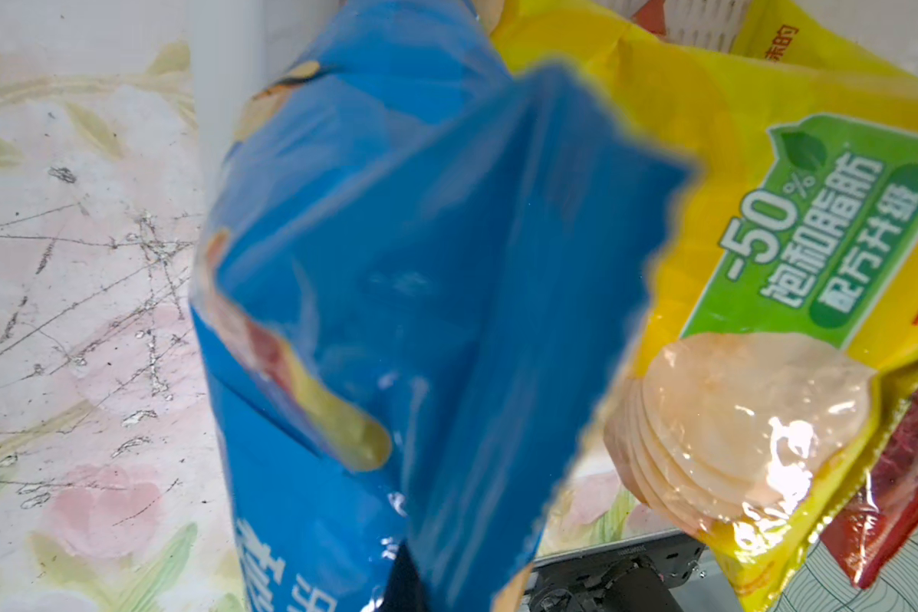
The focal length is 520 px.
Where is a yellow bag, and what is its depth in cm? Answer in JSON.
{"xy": [840, 255], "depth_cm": 12.1}
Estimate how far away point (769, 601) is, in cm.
16.7
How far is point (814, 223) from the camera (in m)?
0.12
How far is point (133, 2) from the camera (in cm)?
20.4
